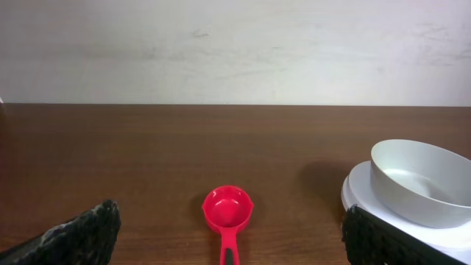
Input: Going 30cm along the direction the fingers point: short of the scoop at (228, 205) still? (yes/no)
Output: No
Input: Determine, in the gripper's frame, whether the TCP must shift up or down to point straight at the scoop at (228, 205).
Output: Down
